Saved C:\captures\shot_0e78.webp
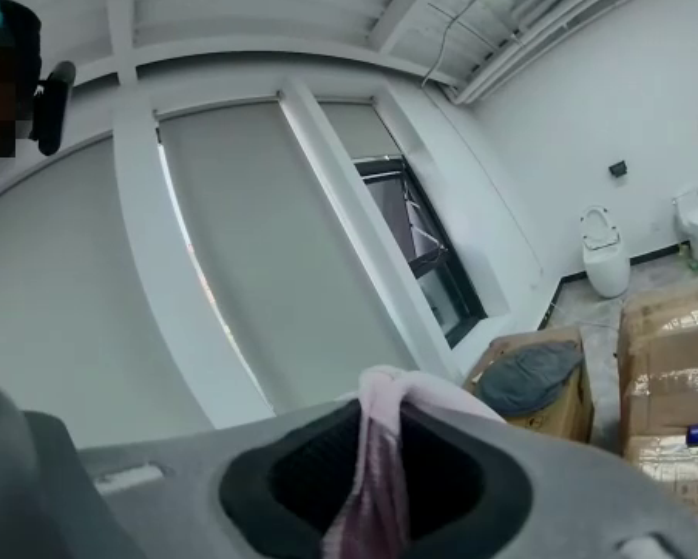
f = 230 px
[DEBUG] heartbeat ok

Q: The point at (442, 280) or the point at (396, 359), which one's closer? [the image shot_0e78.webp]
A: The point at (396, 359)
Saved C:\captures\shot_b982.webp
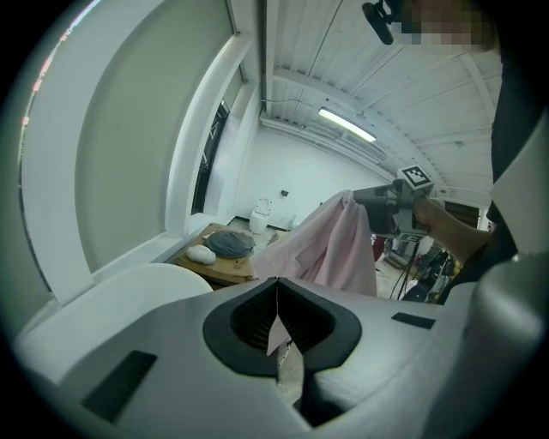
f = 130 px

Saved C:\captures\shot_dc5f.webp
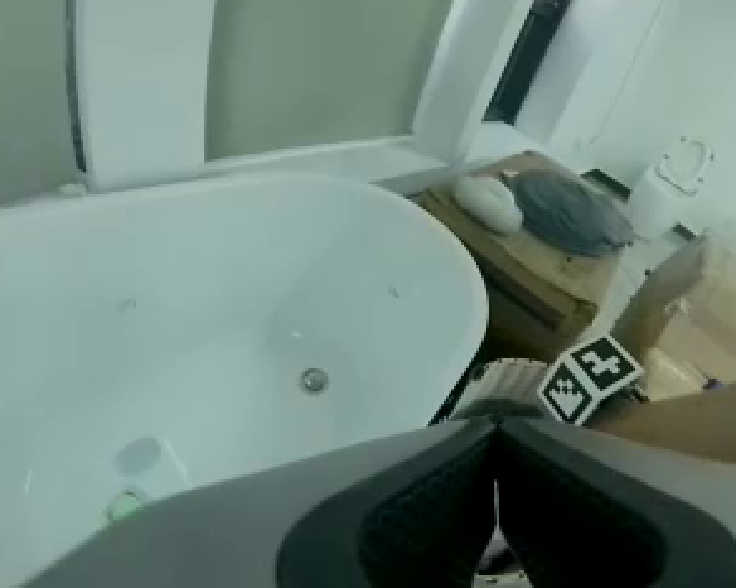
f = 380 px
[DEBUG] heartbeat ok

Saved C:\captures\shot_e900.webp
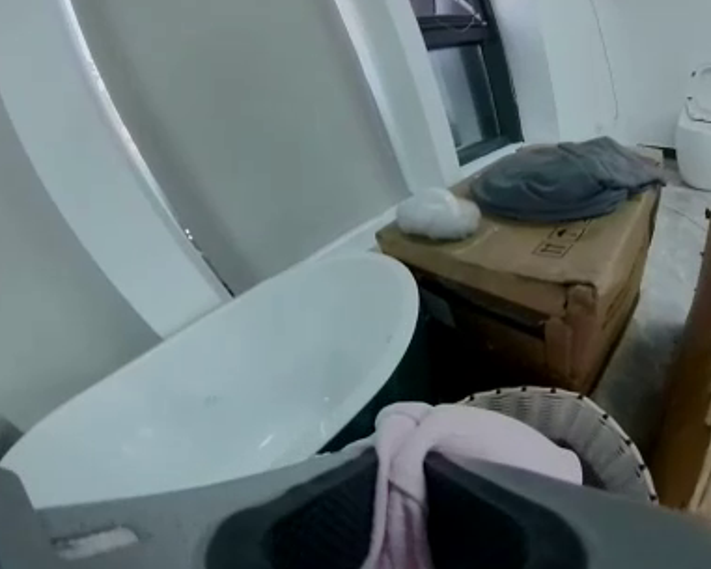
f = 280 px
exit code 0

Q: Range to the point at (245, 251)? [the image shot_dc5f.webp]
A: ~0.88 metres
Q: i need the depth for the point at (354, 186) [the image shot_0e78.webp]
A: ~1.26 metres
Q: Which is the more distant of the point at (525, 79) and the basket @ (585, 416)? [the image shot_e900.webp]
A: The point at (525, 79)
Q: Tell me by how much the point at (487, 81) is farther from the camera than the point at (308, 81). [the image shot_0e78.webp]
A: ~0.56 metres
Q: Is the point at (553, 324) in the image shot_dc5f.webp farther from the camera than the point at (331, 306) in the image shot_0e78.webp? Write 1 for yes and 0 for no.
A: 0
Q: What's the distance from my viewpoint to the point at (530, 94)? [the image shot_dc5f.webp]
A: ~1.74 metres
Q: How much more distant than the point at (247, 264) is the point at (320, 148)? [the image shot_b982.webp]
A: ~2.47 metres
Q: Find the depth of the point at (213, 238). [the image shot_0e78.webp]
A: ~1.07 metres
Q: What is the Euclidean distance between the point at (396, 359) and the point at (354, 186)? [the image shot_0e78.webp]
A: ~1.02 metres
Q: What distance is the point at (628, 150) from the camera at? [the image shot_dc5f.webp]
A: ~2.57 metres
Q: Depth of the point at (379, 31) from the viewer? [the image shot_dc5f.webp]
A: ~0.95 metres
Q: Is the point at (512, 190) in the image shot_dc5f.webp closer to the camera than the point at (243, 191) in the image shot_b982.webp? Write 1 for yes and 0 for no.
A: 1
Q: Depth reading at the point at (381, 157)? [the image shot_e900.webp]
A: ~1.06 metres
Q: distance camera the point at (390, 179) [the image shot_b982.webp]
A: ~3.32 metres
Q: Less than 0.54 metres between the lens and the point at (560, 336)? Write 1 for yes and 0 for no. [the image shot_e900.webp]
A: 1
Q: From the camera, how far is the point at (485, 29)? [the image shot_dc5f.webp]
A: ~0.99 metres
